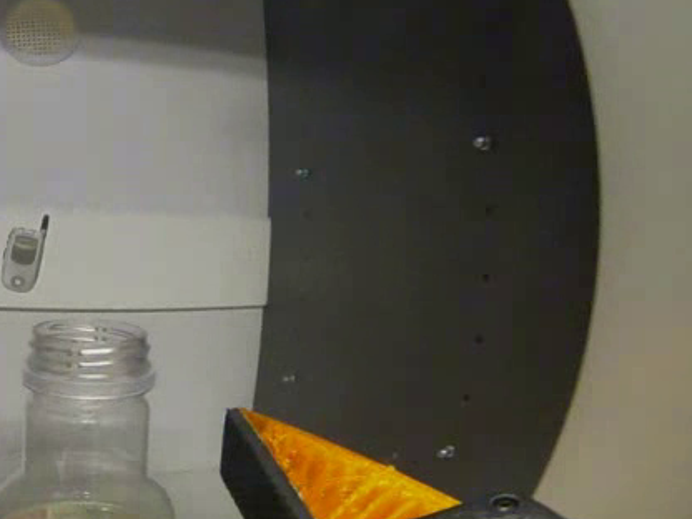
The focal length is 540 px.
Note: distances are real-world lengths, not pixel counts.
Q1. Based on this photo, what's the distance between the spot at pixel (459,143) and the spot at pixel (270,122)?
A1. Roughly 20.4 cm.

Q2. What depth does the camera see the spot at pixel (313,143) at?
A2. Roughly 35.0 cm.

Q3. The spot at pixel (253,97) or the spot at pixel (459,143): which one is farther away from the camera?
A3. The spot at pixel (253,97).

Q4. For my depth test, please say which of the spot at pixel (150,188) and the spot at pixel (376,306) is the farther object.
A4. The spot at pixel (150,188).

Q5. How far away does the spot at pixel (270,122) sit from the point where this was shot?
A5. Roughly 40.0 cm.

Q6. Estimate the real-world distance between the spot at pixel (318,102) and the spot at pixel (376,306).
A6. Roughly 15.6 cm.

